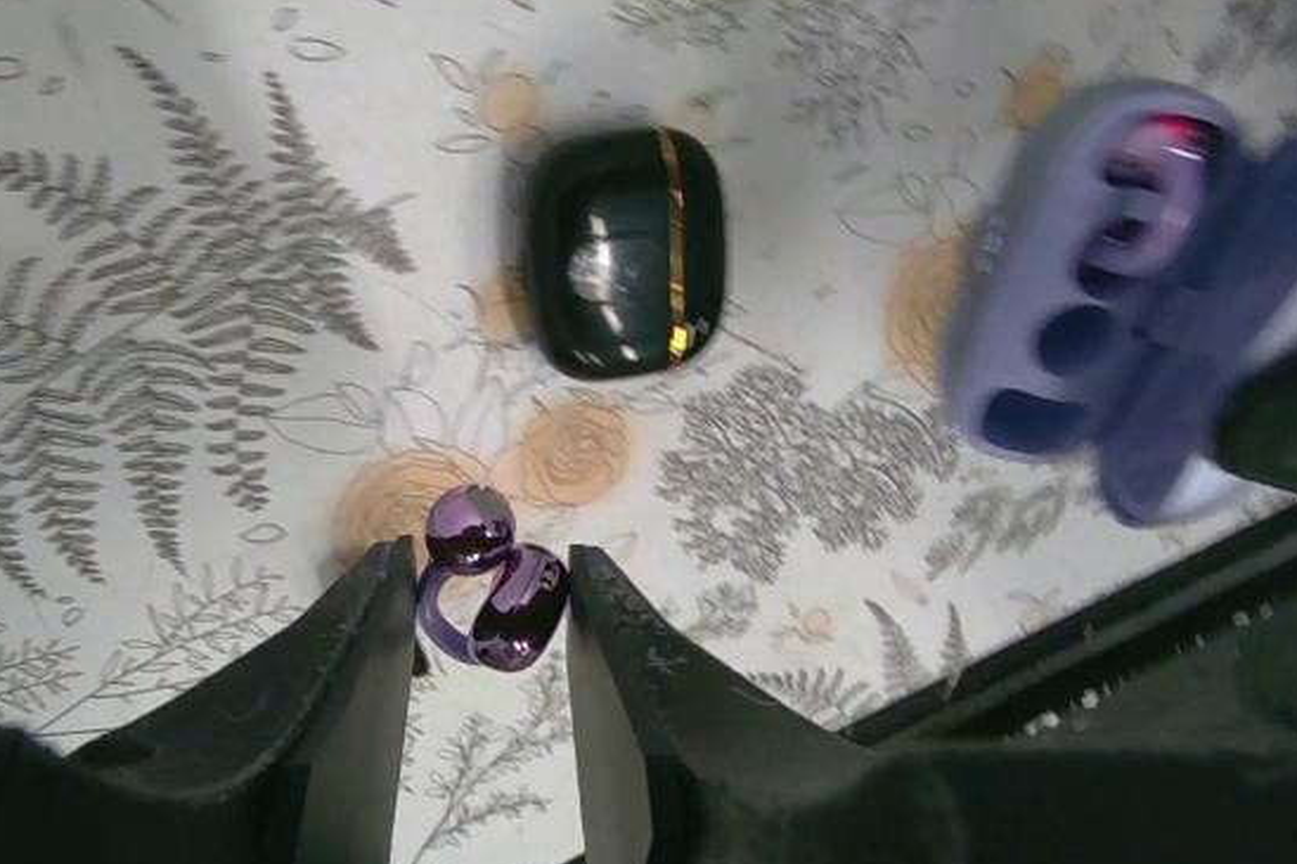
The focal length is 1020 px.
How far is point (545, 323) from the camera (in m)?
0.21
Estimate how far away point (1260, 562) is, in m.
0.32
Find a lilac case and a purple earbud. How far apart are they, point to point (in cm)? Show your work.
Lilac case: pixel (1099, 356), depth ≈ 15.8 cm
Purple earbud: pixel (1163, 155), depth ≈ 14.5 cm
Offset across the image ≈ 2.8 cm
Depth offset = 15.8 - 14.5 = 1.3 cm
Total distance = √(offset across the image² + depth offset²) = √(2.8² + 1.3²) = 3.1 cm
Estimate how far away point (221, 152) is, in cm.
20.5
